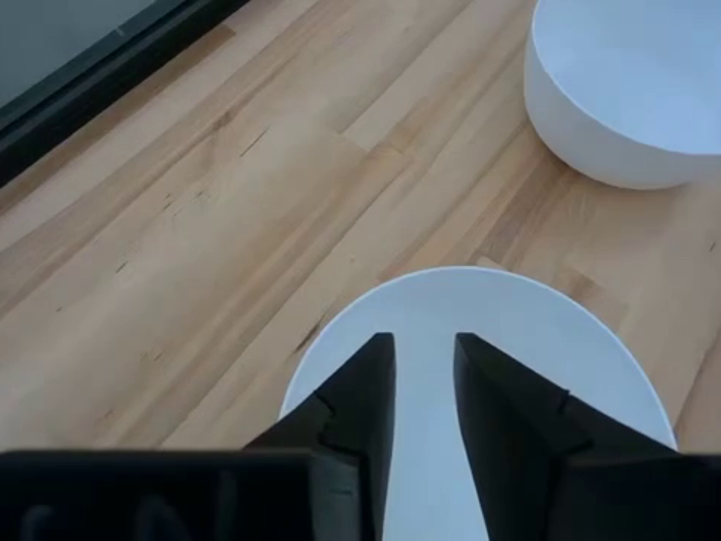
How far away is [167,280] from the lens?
0.896 feet

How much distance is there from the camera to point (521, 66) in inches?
13.80

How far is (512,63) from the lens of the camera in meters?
0.351

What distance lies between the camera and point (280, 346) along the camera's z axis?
0.850ft

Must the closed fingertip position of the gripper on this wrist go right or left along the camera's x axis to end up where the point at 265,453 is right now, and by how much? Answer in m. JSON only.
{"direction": "left", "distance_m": 0.022}

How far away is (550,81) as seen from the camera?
26.2cm

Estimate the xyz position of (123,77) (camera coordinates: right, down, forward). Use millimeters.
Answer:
(-154, -126, 323)

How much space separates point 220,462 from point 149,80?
1.168 ft

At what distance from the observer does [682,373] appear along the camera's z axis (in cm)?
25.8

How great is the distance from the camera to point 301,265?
27.9 centimetres

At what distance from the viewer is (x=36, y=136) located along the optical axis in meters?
0.298

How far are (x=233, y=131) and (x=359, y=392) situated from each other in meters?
0.278

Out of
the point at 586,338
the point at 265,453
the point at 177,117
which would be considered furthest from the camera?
the point at 177,117

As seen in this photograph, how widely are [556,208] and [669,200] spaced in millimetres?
78

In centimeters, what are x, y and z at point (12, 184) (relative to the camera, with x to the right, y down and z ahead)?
(-20.6, -5.1, 29.7)

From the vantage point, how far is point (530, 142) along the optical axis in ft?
1.054

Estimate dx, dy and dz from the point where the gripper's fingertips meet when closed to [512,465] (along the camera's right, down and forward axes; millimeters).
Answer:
(7, 8, -40)

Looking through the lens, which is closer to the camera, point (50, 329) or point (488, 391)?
point (488, 391)

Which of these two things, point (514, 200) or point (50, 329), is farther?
point (514, 200)

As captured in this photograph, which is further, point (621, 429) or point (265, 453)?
point (621, 429)

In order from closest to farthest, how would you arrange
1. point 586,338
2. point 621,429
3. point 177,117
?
point 621,429 → point 586,338 → point 177,117

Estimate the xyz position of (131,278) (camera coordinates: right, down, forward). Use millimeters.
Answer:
(-126, 5, 273)

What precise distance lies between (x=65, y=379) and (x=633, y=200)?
0.344 metres

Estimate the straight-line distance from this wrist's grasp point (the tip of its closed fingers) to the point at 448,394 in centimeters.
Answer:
15.0

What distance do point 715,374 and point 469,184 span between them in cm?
17.7

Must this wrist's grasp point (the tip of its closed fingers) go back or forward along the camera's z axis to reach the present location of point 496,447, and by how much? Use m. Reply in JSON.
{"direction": "back", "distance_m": 0.033}
